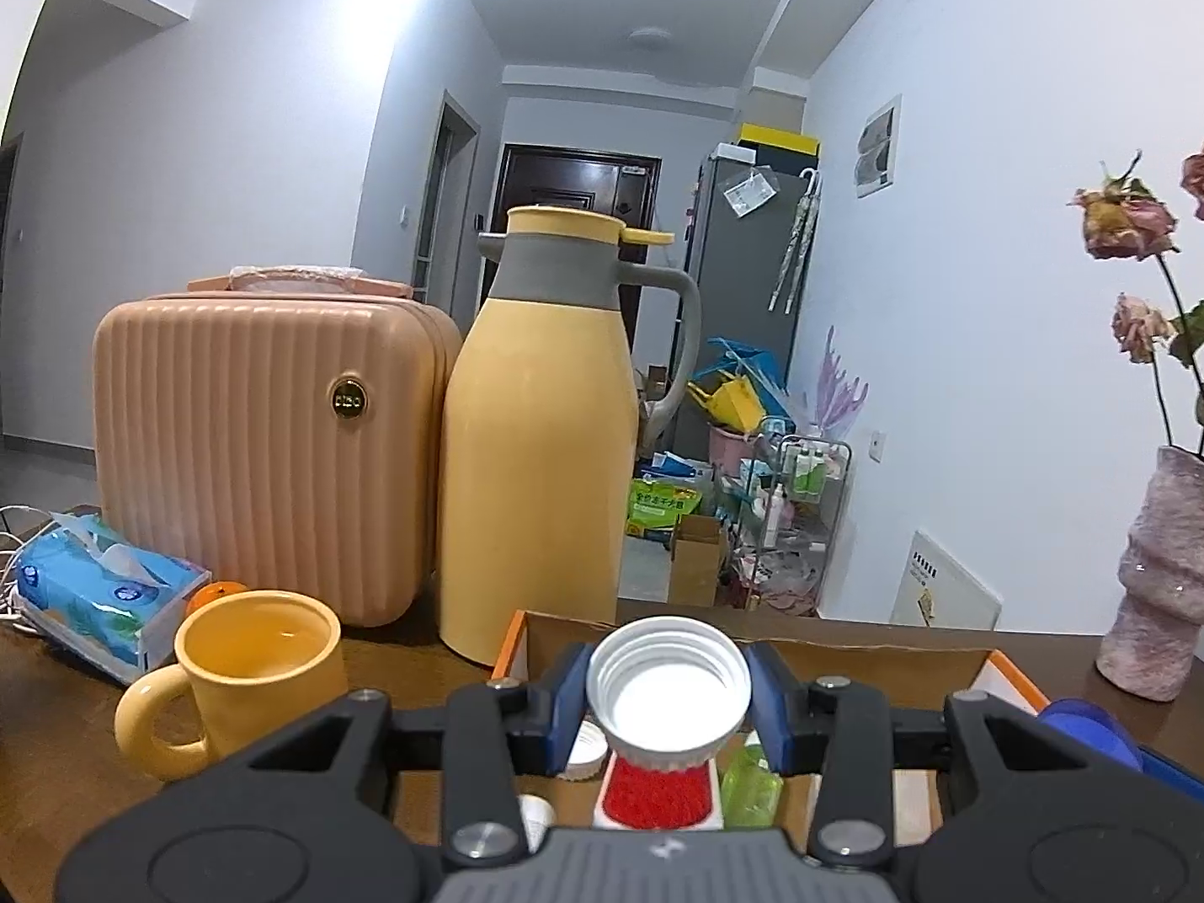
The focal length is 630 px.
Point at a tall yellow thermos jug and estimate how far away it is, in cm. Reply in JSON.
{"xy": [540, 402], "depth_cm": 38.5}
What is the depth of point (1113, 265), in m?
0.83
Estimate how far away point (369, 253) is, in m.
2.42
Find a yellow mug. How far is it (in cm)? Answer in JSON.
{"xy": [259, 656], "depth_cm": 30.8}
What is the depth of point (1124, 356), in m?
0.82
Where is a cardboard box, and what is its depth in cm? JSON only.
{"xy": [699, 538], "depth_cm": 219.0}
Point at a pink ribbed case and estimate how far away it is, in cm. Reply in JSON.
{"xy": [241, 455], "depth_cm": 36.5}
